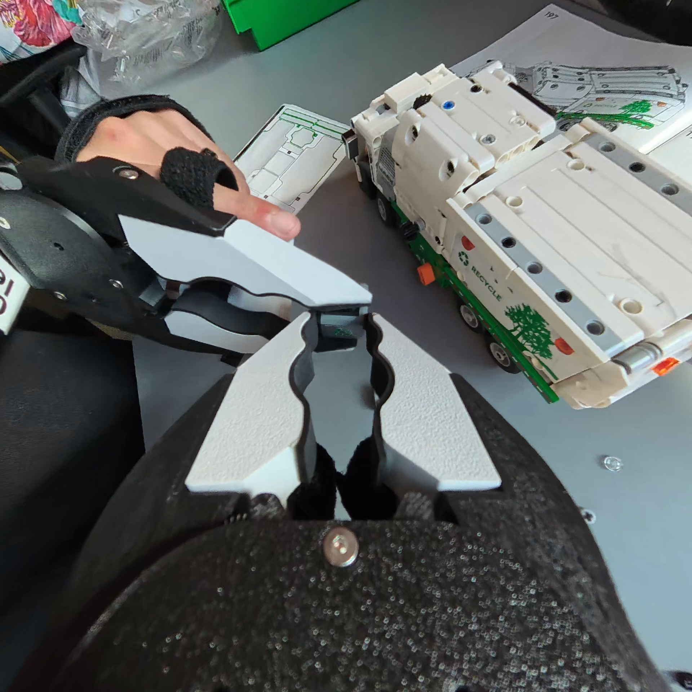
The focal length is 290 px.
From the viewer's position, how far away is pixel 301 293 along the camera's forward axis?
12.1 cm

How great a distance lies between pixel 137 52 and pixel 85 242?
19.33 inches

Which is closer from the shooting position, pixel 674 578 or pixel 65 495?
pixel 674 578

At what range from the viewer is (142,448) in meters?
0.238

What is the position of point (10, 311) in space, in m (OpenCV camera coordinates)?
(-0.149, -0.015, 0.129)

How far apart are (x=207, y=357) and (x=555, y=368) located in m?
0.244

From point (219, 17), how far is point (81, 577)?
607 millimetres

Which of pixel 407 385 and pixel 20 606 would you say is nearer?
pixel 407 385

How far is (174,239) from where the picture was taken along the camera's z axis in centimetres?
11.3

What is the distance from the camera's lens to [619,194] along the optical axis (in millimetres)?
124

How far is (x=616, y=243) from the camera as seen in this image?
0.118 meters

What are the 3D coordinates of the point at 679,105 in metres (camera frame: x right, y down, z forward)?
(0.247, -0.179, 0.215)

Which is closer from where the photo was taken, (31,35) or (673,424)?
(673,424)

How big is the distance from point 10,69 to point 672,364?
3.755ft

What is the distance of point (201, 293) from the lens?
5.94 inches

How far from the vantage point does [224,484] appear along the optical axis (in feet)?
0.207

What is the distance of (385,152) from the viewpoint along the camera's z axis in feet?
0.624

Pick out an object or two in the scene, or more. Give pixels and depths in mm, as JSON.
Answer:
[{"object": "booklet", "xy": [598, 48], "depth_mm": 259}]
